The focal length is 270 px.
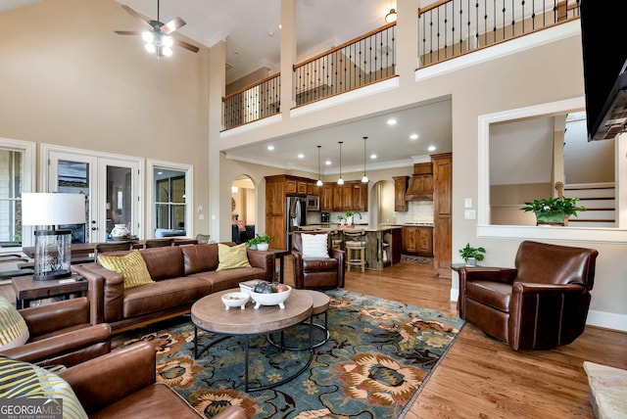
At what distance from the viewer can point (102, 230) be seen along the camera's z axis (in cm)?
514

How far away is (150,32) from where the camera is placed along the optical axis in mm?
3594

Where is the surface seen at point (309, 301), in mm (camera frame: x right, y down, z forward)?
(-39, 820, 2428)

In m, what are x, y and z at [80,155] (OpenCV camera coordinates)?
(-4.23, -0.99, 4.93)

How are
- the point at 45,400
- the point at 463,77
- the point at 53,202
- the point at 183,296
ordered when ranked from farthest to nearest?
the point at 463,77 → the point at 183,296 → the point at 53,202 → the point at 45,400

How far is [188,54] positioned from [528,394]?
8148 mm

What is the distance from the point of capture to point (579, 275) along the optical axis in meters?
2.47

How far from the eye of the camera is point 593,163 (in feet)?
18.1

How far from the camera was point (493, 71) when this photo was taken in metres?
3.37

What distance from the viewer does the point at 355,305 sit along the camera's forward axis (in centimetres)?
362

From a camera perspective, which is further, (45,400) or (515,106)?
(515,106)

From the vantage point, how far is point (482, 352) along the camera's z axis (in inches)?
95.4

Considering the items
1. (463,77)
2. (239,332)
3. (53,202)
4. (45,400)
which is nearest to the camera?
(45,400)

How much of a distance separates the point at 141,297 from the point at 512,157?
635 cm

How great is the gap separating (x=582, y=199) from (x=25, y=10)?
10043mm

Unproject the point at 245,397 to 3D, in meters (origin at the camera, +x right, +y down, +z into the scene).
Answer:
(-0.46, 1.26, 1.81)

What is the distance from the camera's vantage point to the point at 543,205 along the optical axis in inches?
127

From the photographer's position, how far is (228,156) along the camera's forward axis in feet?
23.0

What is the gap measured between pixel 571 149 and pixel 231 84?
9.06 meters

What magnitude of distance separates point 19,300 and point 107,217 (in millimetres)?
3494

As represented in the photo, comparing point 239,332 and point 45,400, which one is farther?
point 239,332

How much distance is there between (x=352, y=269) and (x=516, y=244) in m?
3.28
